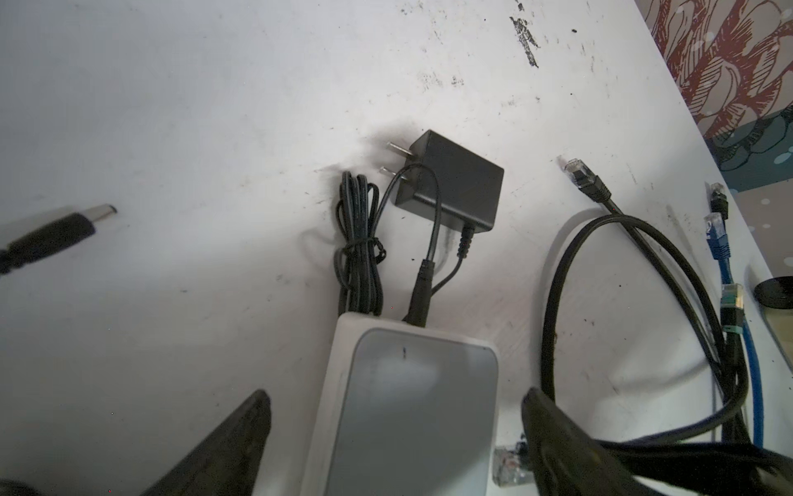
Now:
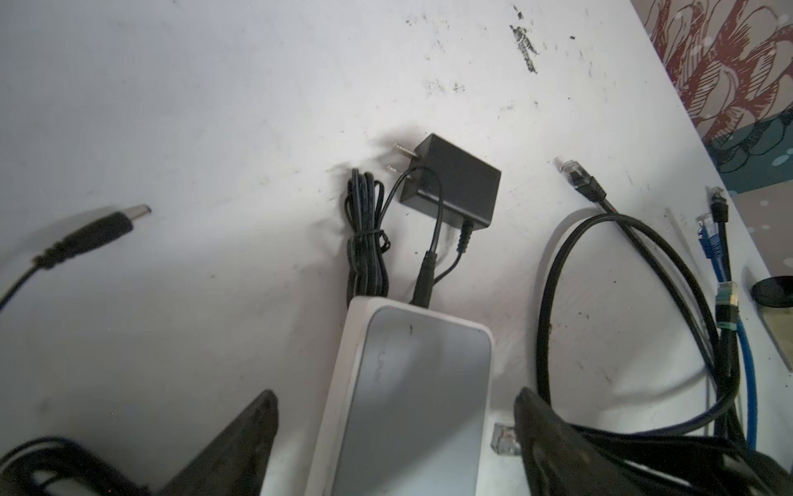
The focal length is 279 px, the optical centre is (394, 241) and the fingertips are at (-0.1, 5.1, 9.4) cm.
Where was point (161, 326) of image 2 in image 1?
[127, 347]
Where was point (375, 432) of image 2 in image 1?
[365, 471]
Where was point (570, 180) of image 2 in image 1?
[574, 180]
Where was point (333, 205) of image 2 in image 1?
[322, 209]
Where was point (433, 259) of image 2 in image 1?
[430, 269]
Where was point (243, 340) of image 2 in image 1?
[221, 362]
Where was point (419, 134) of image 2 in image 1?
[415, 131]
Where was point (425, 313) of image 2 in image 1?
[420, 332]
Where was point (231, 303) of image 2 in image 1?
[207, 320]
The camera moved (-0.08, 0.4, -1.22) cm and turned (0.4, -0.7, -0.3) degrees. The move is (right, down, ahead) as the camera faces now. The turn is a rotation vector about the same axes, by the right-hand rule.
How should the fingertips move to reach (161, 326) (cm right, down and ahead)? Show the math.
In image 1: (127, 347)
Lens distortion: small
Without the rotation = (127, 347) rotated by (-0.4, 0.7, 0.3) degrees = (132, 347)
Disparity in x = 132 - 161 = -29 px
Pixels from centre = 132 - 394 = -262 px
Depth = (focal length × move right - pixels from centre × move ahead) / disparity = (279 × (-0.08) - (-262) × (-1.22)) / (-29) = (-22.32 - 319.64) / (-29) = -341.96 / (-29) = 11.8 cm
Right of the camera ≈ -9.9 cm
Down from the camera ≈ 3.4 cm
Offset = (right, down, depth) - fingertips = (-9.9, 3.4, 11.8) - (-0.1, 5.1, 9.4) = (-9.8, -1.7, 2.4) cm
Between the fingers? no
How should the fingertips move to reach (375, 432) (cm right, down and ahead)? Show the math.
In image 1: (365, 471)
Lens distortion: small
Without the rotation = (365, 471) rotated by (-0.4, 0.7, 0.3) degrees = (367, 474)
Disparity in y = 474 - 432 = 42 px
Pixels from centre = 474 - 241 = 233 px
Depth = (focal length × move down - pixels from centre × move ahead) / disparity = (279 × 0.4 - 233 × (-1.22)) / 42 = (111.6 - (-284.26)) / 42 = 395.86 / 42 = 9.4 cm
Right of the camera ≈ -0.6 cm
Down from the camera ≈ 6.0 cm
Offset = (right, down, depth) - fingertips = (-0.6, 6.0, 9.4) - (-0.1, 5.1, 9.4) = (-0.5, 0.9, 0.0) cm
Between the fingers? yes
